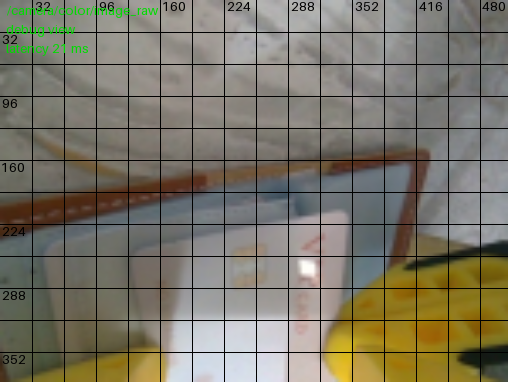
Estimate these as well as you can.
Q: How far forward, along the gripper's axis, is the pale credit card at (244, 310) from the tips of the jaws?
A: approx. 8 millimeters
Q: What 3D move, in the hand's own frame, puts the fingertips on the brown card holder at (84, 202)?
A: 33 millimeters to the left / 45 millimeters up / 2 millimeters back
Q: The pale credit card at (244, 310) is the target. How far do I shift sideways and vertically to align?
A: 2 millimeters to the left / 11 millimeters up
